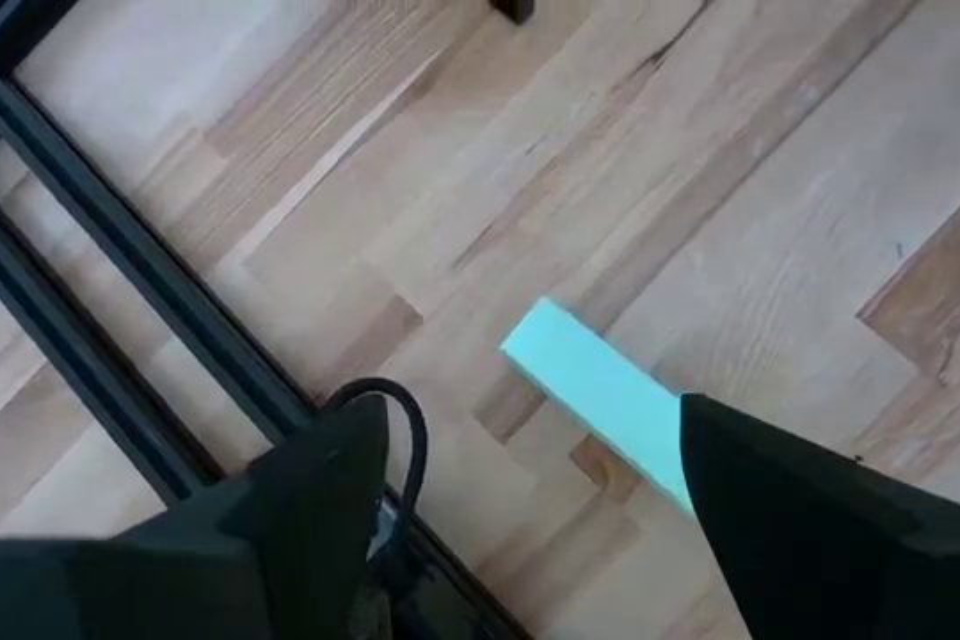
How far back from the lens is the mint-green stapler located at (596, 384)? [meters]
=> 0.206 metres.
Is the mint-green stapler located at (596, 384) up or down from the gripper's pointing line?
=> It's down in the gripper's frame.
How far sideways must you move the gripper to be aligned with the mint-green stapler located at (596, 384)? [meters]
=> It comes to 0.030 metres right.
